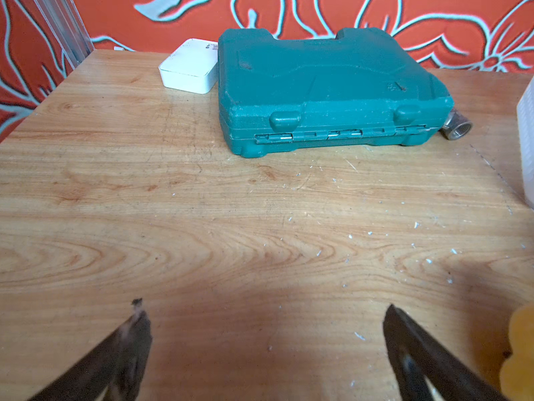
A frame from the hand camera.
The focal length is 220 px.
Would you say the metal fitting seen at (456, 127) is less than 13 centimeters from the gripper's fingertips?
no
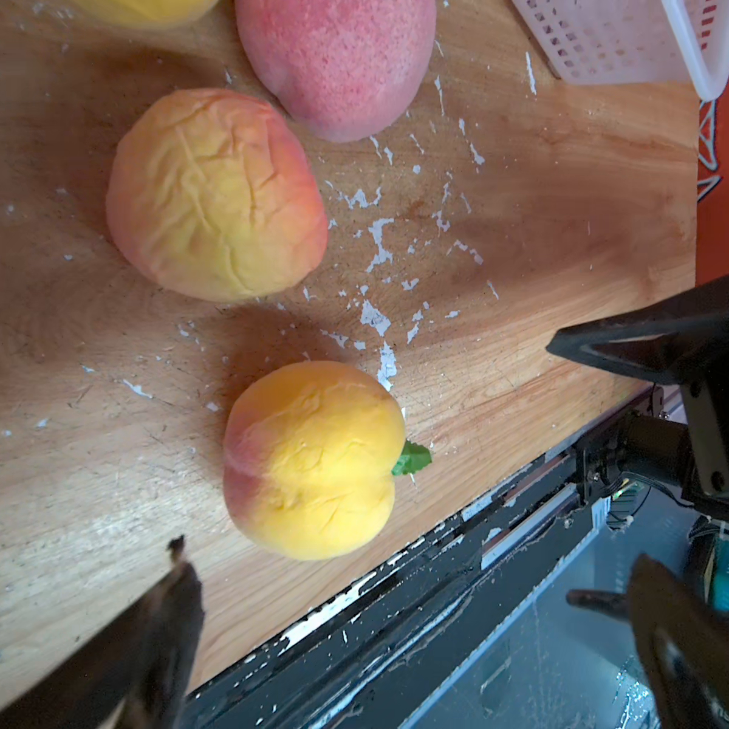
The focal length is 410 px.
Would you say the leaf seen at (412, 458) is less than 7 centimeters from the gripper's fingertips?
no
